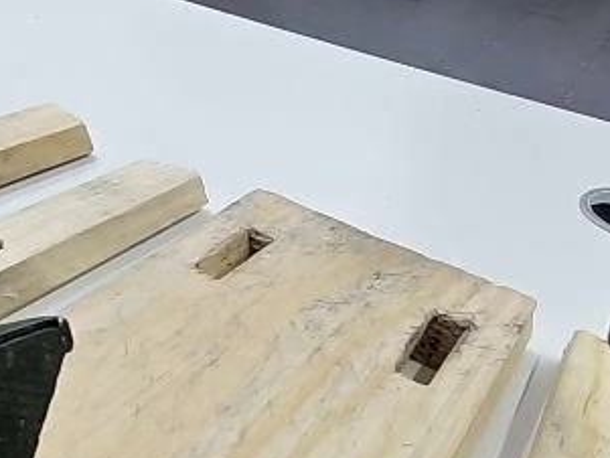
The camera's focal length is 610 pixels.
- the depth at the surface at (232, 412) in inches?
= 7.1
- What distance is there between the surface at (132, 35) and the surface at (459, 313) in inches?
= 15.6
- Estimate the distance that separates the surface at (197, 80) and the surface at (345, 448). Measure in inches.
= 13.6
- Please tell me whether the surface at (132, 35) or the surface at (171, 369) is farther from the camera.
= surface at (132, 35)
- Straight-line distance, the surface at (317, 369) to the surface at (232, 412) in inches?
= 1.3
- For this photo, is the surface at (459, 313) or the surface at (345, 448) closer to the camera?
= surface at (345, 448)
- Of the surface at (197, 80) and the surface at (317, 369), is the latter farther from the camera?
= No.
